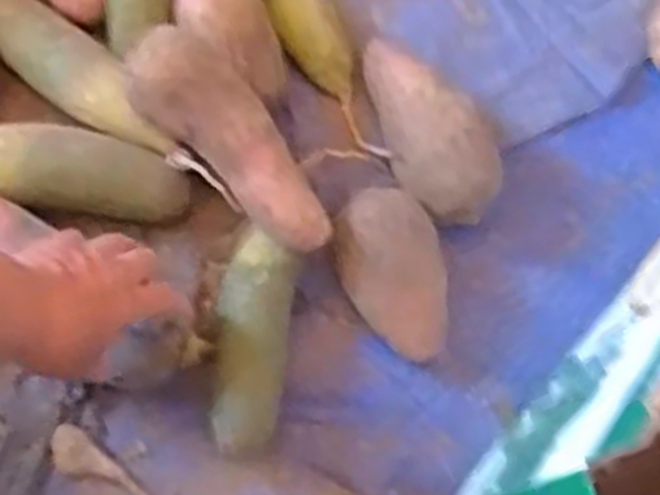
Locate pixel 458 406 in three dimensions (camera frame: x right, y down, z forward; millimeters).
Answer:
(91, 113, 751)

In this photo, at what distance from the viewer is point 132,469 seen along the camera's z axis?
0.71m

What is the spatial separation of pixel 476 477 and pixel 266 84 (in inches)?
12.42

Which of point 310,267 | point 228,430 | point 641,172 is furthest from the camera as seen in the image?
point 641,172

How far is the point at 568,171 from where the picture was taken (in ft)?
2.68

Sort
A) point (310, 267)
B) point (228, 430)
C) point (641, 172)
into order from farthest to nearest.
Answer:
point (641, 172)
point (310, 267)
point (228, 430)

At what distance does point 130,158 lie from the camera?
2.385 ft

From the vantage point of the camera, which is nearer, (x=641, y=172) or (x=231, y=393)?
(x=231, y=393)

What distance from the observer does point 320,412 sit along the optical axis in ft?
2.42

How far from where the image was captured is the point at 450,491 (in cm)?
71.5

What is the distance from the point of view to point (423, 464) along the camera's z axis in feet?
2.35

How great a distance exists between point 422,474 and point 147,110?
1.013 feet

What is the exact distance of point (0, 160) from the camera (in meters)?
0.71

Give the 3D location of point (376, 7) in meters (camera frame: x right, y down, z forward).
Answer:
(0.037, -0.191, 0.835)

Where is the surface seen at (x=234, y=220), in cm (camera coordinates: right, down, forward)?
(-7.0, -1.9, 75.6)

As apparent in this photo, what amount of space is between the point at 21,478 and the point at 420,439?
0.906ft

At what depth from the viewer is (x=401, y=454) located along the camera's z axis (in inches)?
28.24

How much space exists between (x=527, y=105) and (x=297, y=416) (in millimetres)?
298

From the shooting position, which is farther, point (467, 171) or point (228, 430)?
point (467, 171)

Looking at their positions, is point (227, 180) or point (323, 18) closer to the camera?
point (227, 180)

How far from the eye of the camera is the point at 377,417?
2.397ft

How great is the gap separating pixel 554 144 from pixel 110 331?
0.41 m
